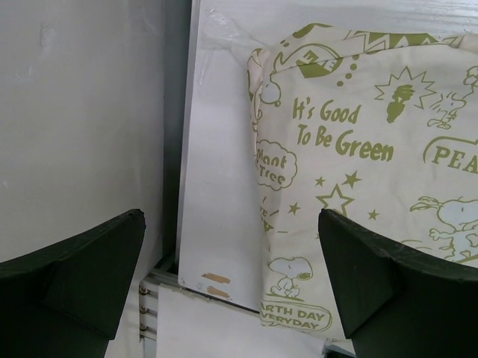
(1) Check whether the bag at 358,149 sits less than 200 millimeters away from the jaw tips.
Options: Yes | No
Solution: Yes
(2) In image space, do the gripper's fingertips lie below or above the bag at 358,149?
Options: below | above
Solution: below
